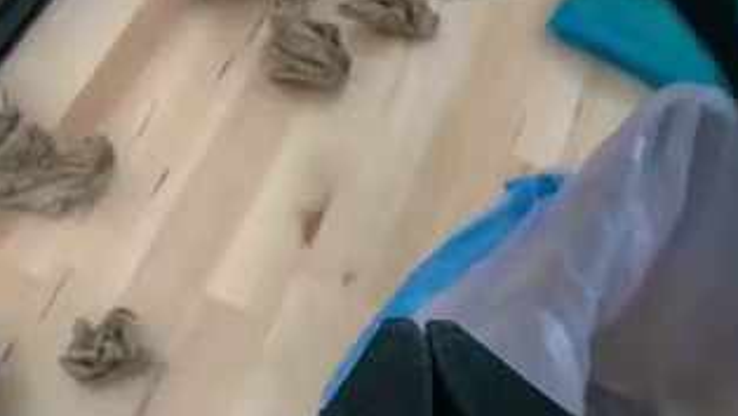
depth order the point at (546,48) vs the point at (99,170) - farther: point at (546,48)
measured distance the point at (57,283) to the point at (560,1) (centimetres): 42.1
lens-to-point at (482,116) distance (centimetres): 54.5
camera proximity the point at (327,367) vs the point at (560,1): point at (327,367)
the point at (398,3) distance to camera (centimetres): 55.3
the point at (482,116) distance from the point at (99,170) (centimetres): 26.2
